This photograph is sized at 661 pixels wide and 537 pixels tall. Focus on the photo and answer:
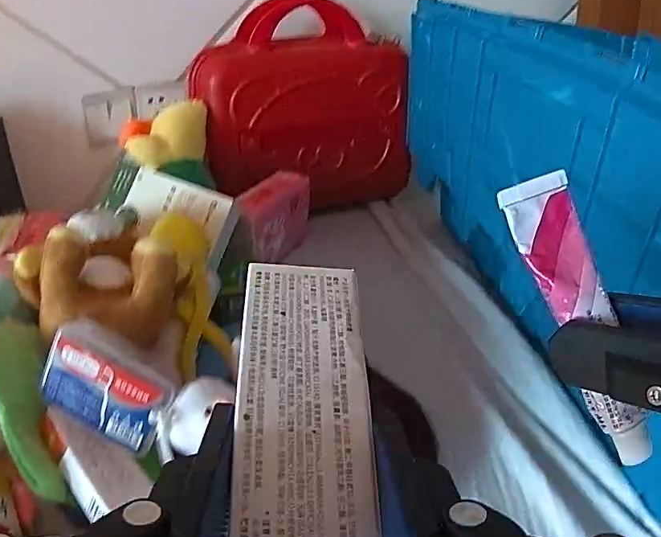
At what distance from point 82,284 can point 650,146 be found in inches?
14.62

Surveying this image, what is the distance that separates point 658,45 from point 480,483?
66.6cm

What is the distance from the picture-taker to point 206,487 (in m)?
0.084

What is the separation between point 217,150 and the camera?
584 mm

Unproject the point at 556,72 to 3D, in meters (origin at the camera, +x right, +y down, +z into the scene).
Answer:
(0.166, -0.143, 0.313)

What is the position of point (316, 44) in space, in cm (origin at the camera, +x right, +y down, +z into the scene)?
(-1.5, -28.7, 58.9)

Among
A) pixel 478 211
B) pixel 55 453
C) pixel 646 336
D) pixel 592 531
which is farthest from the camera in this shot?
pixel 478 211

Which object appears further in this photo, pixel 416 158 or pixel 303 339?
pixel 416 158

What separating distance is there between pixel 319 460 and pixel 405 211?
0.605 metres

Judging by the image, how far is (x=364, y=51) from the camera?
592mm

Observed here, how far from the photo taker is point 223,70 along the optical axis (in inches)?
21.38

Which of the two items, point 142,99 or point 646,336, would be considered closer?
point 646,336

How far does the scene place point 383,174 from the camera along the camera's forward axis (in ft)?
2.214

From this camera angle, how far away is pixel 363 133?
63.2cm

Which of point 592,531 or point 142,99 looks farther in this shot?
point 142,99

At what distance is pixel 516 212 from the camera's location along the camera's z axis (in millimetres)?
135

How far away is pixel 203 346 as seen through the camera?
39.7cm

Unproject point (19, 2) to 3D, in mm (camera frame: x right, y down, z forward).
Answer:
(-430, -387, 523)

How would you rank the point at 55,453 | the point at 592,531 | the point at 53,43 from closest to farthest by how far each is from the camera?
the point at 55,453, the point at 592,531, the point at 53,43

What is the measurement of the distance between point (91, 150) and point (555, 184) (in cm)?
72.0

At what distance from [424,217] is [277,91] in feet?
0.856

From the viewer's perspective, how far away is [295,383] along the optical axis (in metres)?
0.117

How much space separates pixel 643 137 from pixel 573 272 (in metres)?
0.179
